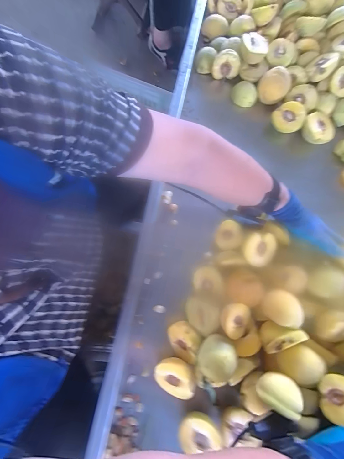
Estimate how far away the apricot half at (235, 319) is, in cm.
37.9
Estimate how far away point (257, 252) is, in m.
0.399
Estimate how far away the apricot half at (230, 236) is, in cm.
44.3
